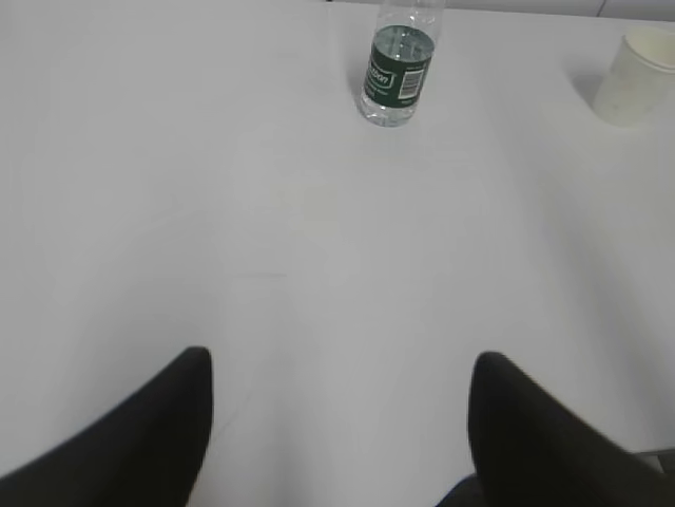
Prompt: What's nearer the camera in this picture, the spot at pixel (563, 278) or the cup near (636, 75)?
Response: spot at pixel (563, 278)

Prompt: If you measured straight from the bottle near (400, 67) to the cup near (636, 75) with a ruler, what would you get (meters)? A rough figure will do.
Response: 0.25

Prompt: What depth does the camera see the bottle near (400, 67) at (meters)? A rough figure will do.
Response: 0.47

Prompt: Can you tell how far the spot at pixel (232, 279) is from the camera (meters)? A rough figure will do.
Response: 0.40

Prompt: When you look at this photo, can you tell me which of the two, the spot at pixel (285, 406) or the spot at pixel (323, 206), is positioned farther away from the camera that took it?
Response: spot at pixel (323, 206)

